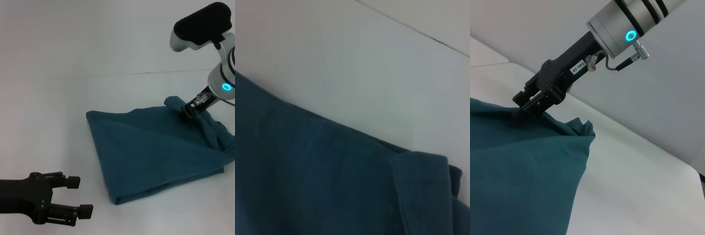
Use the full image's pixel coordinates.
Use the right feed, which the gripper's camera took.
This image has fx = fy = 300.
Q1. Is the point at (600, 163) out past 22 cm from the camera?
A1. Yes.

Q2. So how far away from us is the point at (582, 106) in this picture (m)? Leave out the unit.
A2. 0.788

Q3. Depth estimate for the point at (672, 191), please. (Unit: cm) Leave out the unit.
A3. 59.8

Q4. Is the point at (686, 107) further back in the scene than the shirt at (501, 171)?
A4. Yes.

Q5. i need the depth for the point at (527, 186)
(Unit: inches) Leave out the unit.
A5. 15.3

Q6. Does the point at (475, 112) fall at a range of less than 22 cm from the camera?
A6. No.

